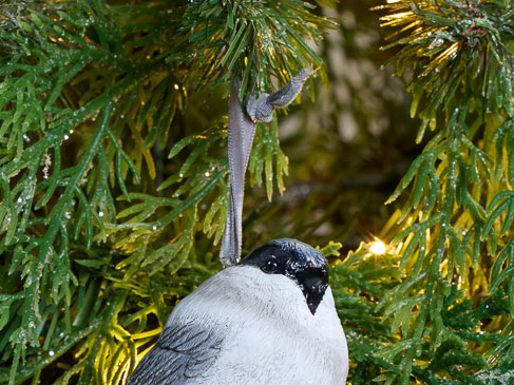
From where the picture was taken, the ribbon hanger is about 37.6 cm away.
The physical length of the ribbon hanger comes to roughly 6.2 cm.
Along the camera's viewing axis, the resin bird figurine is 35.2 cm out.
A grasp on the ribbon hanger requires a jaw opening of about 0.6 cm.
